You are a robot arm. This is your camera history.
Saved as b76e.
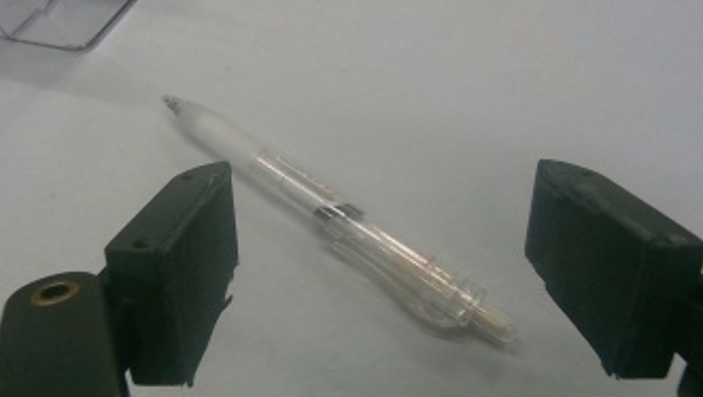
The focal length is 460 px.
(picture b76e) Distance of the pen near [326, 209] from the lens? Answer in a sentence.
The distance between the camera and the pen near [326, 209] comes out to 153 mm.

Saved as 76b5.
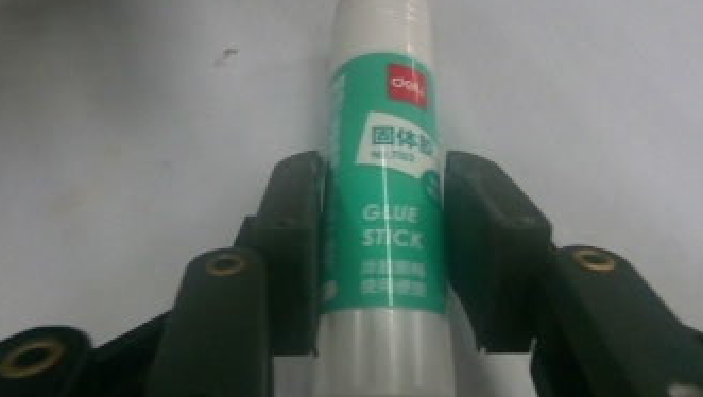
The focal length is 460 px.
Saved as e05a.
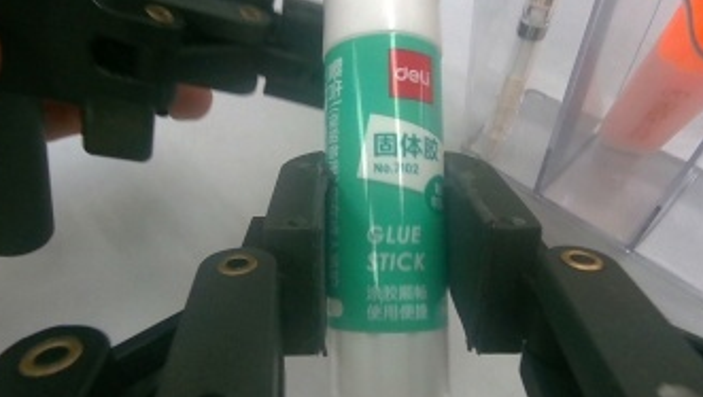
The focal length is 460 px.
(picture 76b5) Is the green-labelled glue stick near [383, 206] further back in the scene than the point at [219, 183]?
No.

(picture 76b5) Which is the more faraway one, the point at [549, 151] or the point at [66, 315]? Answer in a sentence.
Of the point at [549, 151] and the point at [66, 315], the camera is farther from the point at [549, 151].

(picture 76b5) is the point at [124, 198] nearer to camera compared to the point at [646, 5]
Yes.

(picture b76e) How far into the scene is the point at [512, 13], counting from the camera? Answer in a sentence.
Measured from the camera, the point at [512, 13] is 206 mm away.

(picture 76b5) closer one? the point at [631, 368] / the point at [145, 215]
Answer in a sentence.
Between the point at [145, 215] and the point at [631, 368], the nearer to the camera turns out to be the point at [631, 368].

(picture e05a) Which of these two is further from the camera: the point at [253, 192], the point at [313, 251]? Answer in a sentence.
Of the point at [253, 192] and the point at [313, 251], the more distant from the viewpoint is the point at [253, 192].

